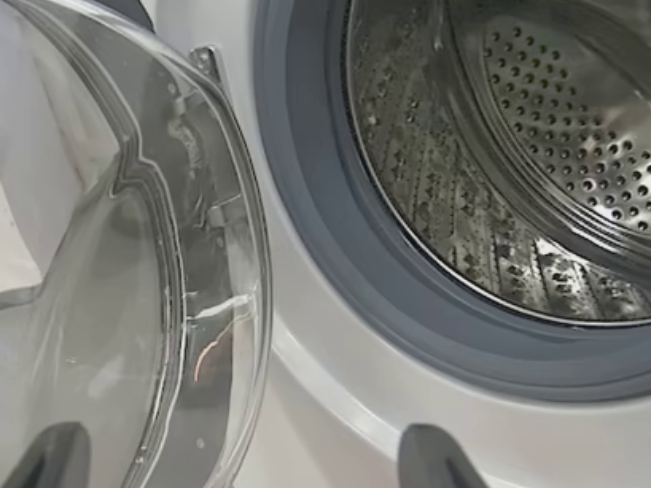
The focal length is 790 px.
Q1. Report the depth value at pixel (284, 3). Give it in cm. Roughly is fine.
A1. 46cm

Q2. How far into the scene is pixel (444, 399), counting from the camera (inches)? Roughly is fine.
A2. 20in

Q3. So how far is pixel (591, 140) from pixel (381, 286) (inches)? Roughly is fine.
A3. 12in

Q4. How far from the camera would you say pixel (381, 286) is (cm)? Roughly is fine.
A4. 51cm

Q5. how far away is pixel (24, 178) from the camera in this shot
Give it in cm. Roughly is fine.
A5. 33cm

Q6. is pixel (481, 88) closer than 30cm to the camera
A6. No

